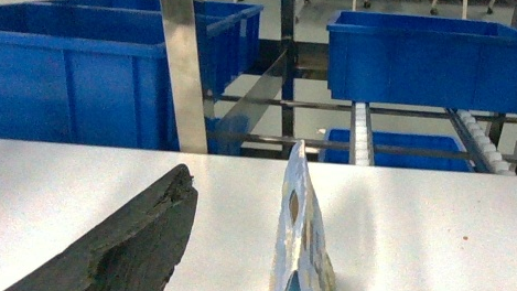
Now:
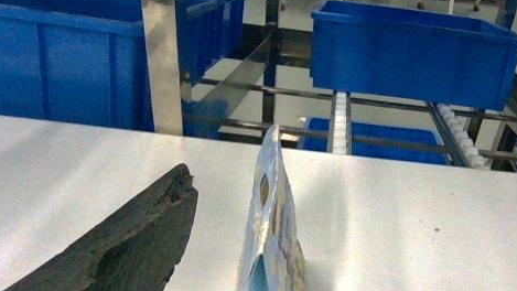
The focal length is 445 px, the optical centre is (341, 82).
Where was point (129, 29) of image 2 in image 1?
[151, 51]
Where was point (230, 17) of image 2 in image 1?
[247, 33]
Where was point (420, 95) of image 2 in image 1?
[439, 102]
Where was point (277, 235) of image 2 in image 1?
[308, 250]
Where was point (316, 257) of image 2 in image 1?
[346, 270]
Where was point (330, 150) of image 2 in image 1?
[352, 162]
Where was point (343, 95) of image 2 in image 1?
[362, 105]
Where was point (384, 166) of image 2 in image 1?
[408, 176]
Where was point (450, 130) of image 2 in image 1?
[471, 136]
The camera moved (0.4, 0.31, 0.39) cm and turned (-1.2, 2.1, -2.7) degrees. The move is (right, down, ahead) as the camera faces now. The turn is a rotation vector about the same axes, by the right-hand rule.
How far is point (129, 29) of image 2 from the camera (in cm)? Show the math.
In image 1: (151, 51)
Lens distortion: small
Without the rotation = (151, 51) rotated by (1.2, -2.1, 2.7) degrees = (133, 32)
Parallax in x = 133 − 129 = 4 px, too small to triangulate
Estimated depth ≈ 58.2 cm
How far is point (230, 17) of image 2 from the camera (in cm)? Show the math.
In image 1: (247, 33)
Lens distortion: small
Without the rotation = (247, 33) rotated by (1.2, -2.1, 2.7) degrees = (232, 18)
Parallax in x = 232 − 230 = 2 px, too small to triangulate
Estimated depth ≈ 110.9 cm
